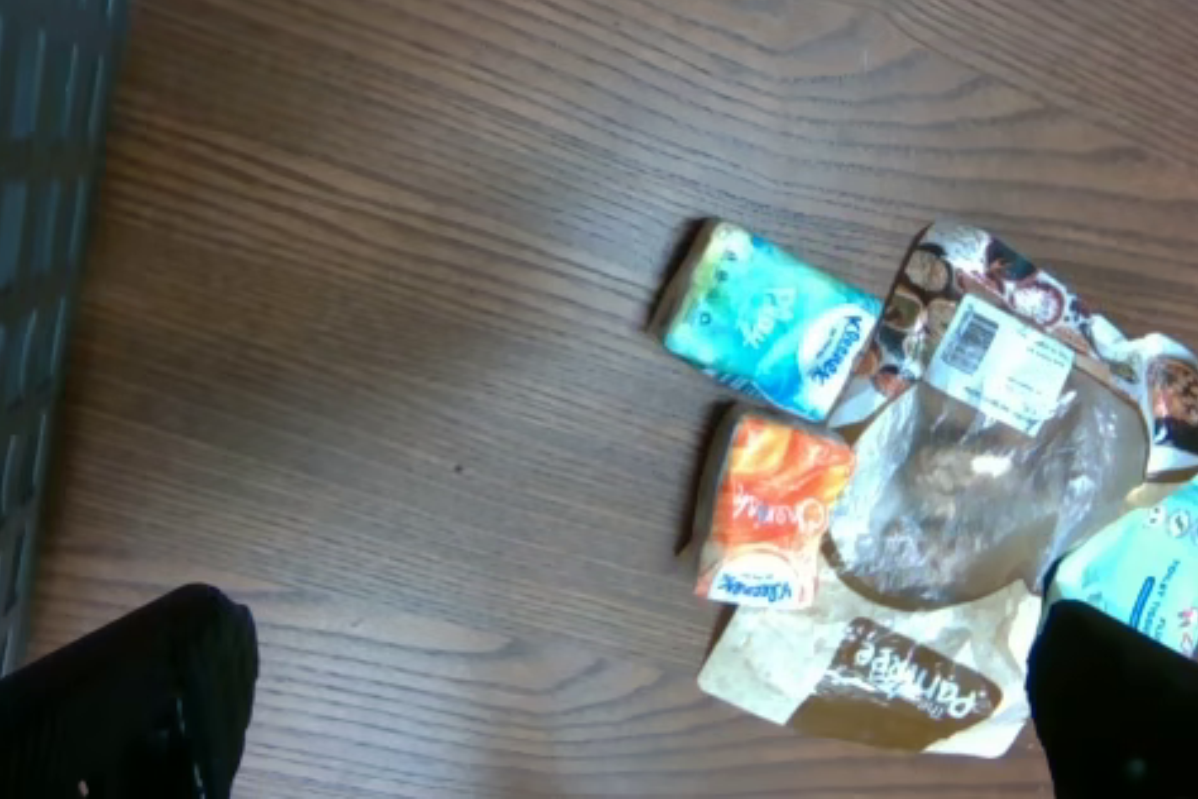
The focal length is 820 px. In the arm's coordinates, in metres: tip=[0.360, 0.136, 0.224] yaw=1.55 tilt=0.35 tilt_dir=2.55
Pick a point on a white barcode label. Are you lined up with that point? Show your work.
White barcode label: at (999, 367)
Where the gripper would land: (518, 335)
Gap right in the image ≈ 0.187 m
Gap up in the image ≈ -0.011 m
Image right, in the arm's axes = (cos(yaw), sin(yaw)) = (cos(1.55), sin(1.55)) = (0.021, 1.000)
Image up, in the arm's axes = (-sin(yaw), cos(yaw)) = (-1.000, 0.021)
Move = gap right * image right + gap up * image up = 0.187 * (0.021, 1.000) + (-0.011) * (-1.000, 0.021) = (0.015, 0.187) m
Goal = tip + move = (0.360, 0.136) + (0.015, 0.187) = (0.375, 0.323) m
Length of the move = sqrt(0.015^2 + 0.187^2) = 0.188 m
Lined up (within 0.02 m)? 0.188 >= 0.02, so no
